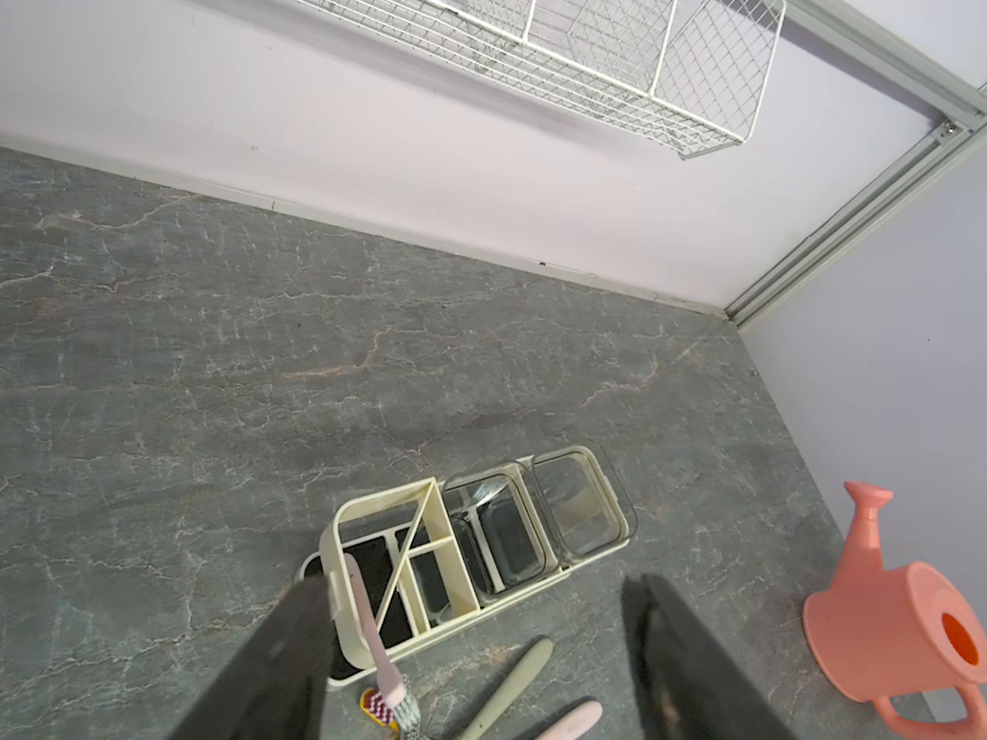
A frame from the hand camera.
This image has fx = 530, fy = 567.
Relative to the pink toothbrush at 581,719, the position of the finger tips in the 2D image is higher.
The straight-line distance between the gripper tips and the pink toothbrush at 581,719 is 405 millimetres.
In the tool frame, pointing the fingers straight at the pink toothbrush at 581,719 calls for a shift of 86 millimetres to the right and 358 millimetres down.
